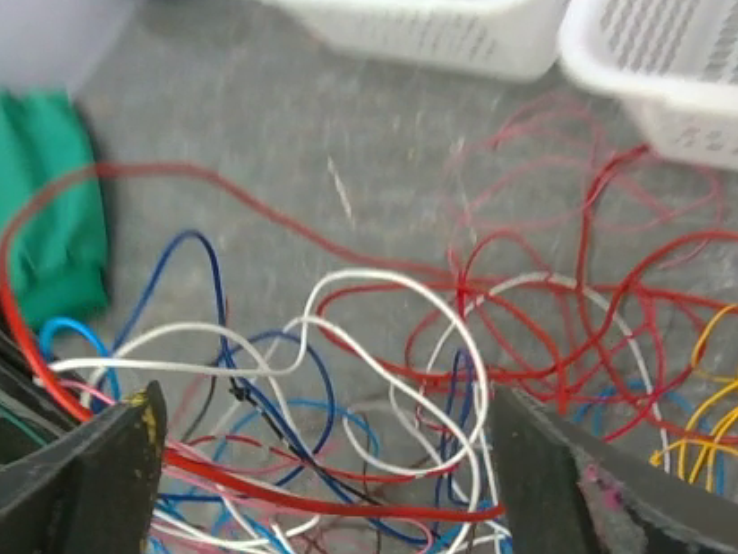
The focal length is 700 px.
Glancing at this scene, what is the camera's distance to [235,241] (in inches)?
20.55

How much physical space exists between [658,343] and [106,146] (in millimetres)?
506

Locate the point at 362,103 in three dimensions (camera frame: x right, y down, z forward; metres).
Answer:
(-0.005, -0.131, 0.537)

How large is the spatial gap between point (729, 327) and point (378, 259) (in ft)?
0.68

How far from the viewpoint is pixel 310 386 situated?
0.43m

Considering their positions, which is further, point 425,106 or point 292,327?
point 425,106

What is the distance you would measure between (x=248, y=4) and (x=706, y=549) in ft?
2.20

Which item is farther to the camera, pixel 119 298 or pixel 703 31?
pixel 119 298

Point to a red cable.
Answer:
(343, 510)

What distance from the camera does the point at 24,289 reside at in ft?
1.73

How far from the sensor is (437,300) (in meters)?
0.42

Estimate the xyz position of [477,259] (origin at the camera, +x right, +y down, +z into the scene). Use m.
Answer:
(0.066, -0.011, 0.435)

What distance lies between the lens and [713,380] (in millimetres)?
349

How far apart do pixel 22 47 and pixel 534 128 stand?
0.56 meters

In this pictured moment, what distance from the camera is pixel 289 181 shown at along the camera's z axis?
52.9 centimetres

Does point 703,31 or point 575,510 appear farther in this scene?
point 703,31

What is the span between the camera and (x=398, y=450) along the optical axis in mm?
393

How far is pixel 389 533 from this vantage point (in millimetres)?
368
